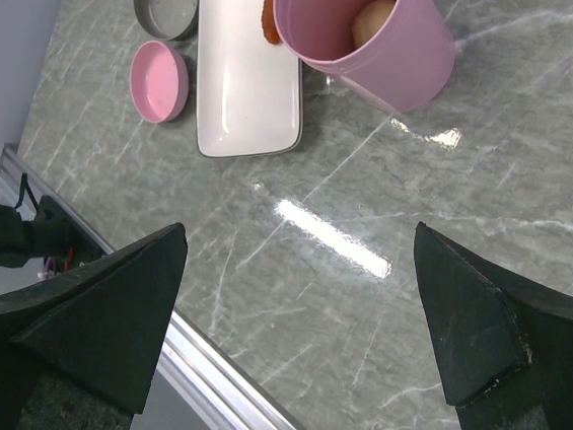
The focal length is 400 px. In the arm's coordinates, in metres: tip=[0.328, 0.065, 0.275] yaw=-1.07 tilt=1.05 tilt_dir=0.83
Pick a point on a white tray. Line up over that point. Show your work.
White tray: pixel (248, 95)
Where the gripper would land: (448, 224)
Gap right in the image ≈ -0.231 m
Gap up in the image ≈ 0.157 m
Image right, in the arm's axes = (cos(yaw), sin(yaw)) = (cos(-1.07), sin(-1.07)) = (0.480, -0.877)
Image up, in the arm's axes = (-sin(yaw), cos(yaw)) = (0.877, 0.480)
Move = gap right × image right + gap up × image up = -0.231 × (0.480, -0.877) + 0.157 × (0.877, 0.480) = (0.027, 0.278) m
New position = tip + move = (0.328, 0.065) + (0.027, 0.278) = (0.355, 0.343) m
Distance to move = √(0.027² + 0.278²) = 0.279 m
Lined up to begin with (within 0.02 m)? 0.279 ≥ 0.02, so no
